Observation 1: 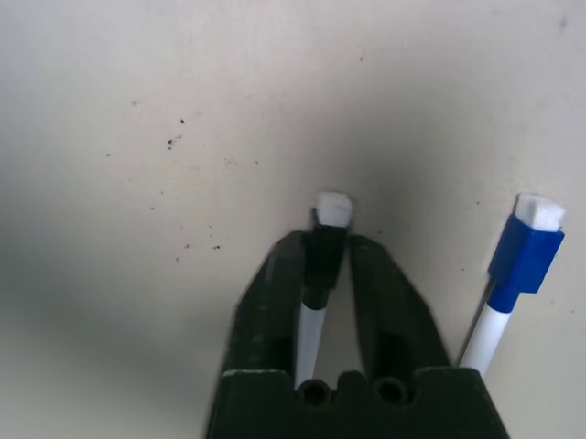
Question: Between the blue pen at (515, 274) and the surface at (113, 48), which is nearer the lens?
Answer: surface at (113, 48)

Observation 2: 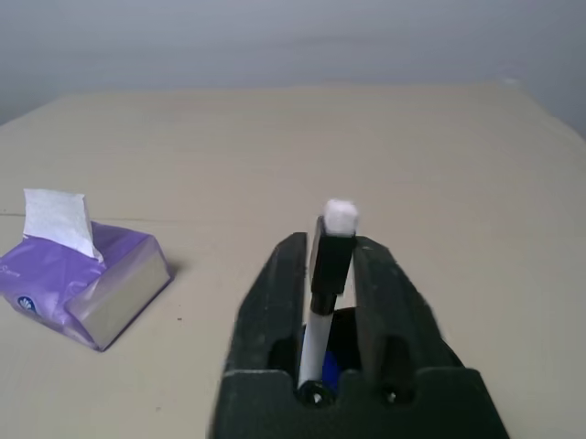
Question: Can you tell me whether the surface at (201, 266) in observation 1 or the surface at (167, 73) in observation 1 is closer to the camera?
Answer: surface at (167, 73) in observation 1

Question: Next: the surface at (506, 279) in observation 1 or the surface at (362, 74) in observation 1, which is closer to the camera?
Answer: surface at (362, 74) in observation 1

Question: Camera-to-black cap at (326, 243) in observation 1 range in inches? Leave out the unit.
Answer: 4.6

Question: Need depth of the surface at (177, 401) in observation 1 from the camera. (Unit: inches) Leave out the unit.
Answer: 6.1

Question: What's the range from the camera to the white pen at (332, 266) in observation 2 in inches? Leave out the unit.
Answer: 4.5

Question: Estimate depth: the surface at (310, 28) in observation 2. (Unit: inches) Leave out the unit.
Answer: 49.4

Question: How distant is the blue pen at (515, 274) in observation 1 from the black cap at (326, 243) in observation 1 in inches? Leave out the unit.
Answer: 2.7

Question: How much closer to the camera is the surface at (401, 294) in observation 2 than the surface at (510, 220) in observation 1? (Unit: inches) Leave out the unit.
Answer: 1.2

